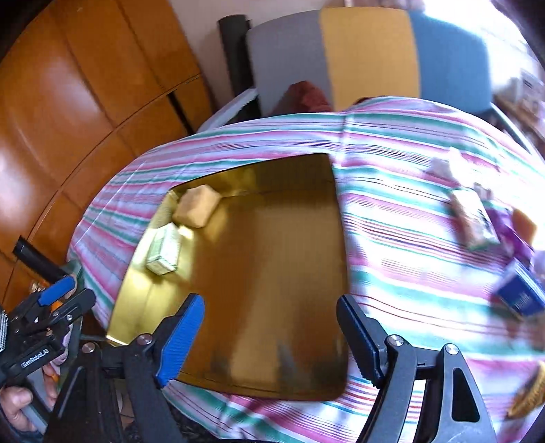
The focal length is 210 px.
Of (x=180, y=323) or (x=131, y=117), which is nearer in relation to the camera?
(x=180, y=323)

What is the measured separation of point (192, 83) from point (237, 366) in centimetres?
149.2

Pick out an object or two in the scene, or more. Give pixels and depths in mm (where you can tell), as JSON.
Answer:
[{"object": "purple packet", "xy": [511, 235]}, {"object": "gold tray", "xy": [271, 259], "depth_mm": 254}, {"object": "blue box", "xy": [523, 296]}, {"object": "yellow sponge", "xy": [197, 205], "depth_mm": 300}, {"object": "wrapped bar", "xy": [474, 218]}]

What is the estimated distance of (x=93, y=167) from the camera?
691mm

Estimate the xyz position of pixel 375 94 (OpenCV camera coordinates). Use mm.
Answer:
(430, -542, 701)

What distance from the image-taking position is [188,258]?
29.4 centimetres

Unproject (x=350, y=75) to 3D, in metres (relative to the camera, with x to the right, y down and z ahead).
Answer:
(0.323, -0.621, 0.696)

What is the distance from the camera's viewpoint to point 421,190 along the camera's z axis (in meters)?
0.258

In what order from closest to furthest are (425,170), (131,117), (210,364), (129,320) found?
1. (210,364)
2. (129,320)
3. (425,170)
4. (131,117)

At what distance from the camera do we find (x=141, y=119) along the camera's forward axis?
87.8 centimetres

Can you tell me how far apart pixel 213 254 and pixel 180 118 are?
118.1 centimetres

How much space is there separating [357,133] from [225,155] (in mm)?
291

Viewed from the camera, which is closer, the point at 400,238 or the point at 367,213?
the point at 400,238

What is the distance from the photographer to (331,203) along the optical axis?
0.282 metres

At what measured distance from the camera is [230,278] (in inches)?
9.94

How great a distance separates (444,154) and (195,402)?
53.7 centimetres

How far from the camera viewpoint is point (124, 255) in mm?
356

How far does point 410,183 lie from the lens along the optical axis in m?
0.271
